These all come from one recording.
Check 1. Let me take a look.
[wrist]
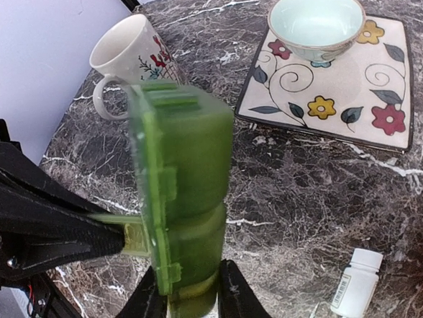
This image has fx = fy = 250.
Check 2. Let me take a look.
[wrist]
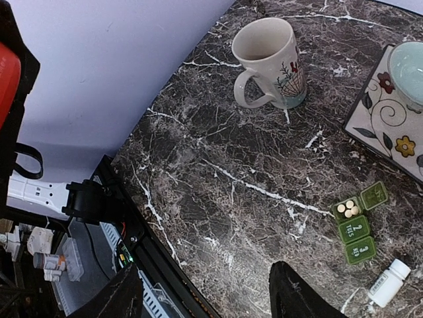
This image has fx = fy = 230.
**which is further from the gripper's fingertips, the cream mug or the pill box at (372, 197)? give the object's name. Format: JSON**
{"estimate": "cream mug"}

